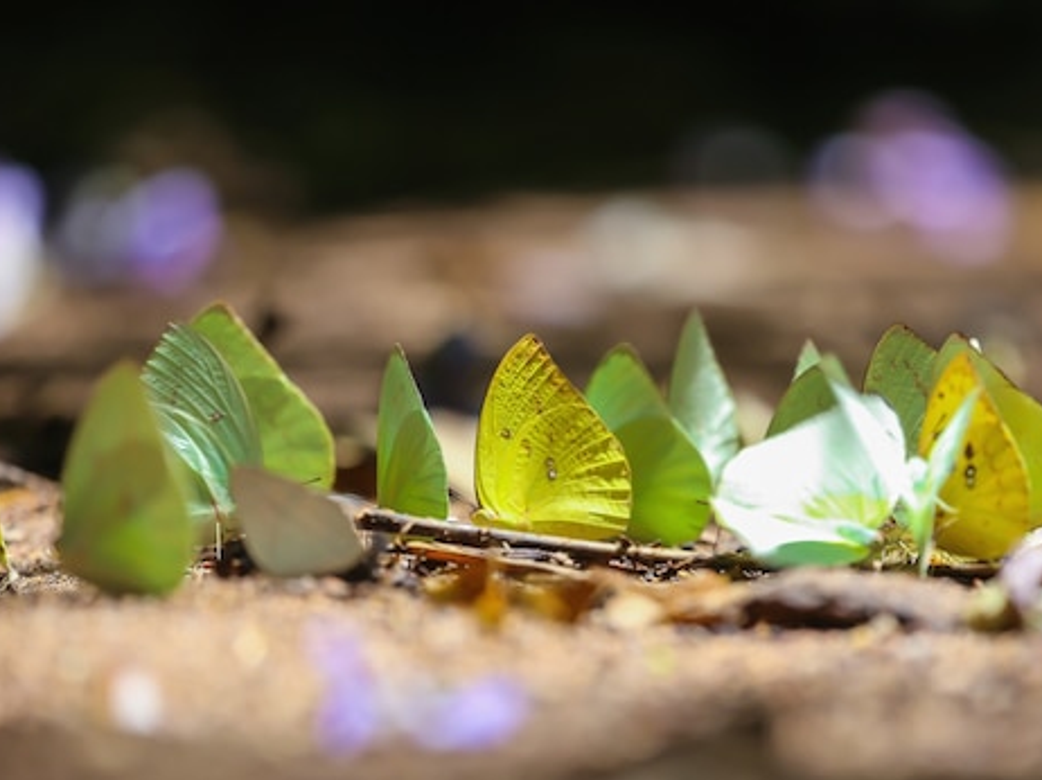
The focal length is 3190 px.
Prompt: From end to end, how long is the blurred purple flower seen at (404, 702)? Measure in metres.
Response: Approximately 0.027 metres.

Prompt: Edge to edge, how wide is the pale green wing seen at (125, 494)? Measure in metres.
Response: Approximately 0.017 metres.

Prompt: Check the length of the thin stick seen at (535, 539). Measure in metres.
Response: Approximately 0.064 metres.

